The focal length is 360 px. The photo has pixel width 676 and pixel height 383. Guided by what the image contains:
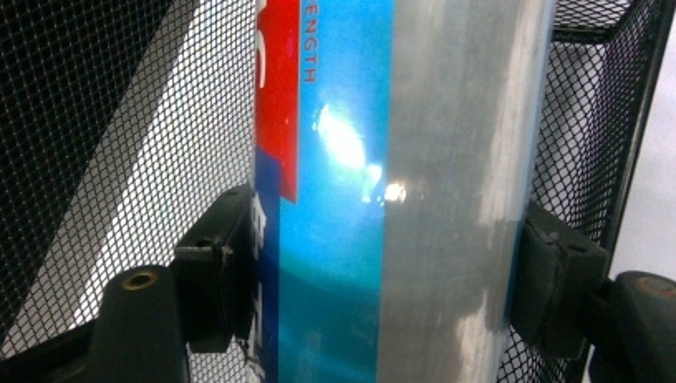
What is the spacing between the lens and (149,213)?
9.26 inches

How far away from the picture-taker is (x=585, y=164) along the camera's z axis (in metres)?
0.145

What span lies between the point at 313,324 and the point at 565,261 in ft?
0.156

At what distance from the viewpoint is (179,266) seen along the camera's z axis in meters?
0.067

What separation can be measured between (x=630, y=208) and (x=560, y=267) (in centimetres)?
10.8

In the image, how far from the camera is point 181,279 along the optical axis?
6.7 centimetres

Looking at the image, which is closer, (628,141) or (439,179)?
(439,179)

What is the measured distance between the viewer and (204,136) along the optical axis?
23.0 cm

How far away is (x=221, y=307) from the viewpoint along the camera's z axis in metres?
0.068

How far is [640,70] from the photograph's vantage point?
4.15 inches

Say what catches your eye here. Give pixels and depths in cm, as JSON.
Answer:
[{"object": "can", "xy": [381, 194], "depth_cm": 5.1}]

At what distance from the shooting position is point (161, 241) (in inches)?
8.99

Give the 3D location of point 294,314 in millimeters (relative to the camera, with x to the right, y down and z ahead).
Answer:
(-7, 21, 60)

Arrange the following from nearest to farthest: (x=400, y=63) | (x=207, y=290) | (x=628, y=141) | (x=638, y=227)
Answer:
(x=400, y=63), (x=207, y=290), (x=628, y=141), (x=638, y=227)

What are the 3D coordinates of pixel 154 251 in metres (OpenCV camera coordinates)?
(-0.118, 0.038, 0.229)

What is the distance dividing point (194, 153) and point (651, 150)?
0.235m

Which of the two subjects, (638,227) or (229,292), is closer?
(229,292)

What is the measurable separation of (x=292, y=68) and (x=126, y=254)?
234 millimetres
